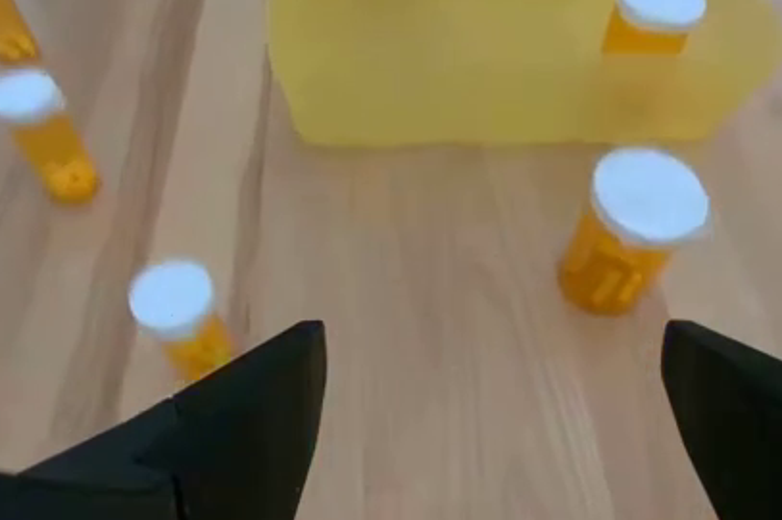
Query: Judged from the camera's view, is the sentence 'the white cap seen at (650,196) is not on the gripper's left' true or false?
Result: true
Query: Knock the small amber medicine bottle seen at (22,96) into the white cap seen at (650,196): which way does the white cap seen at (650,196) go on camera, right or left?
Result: right
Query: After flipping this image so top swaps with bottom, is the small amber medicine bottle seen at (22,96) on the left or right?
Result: left
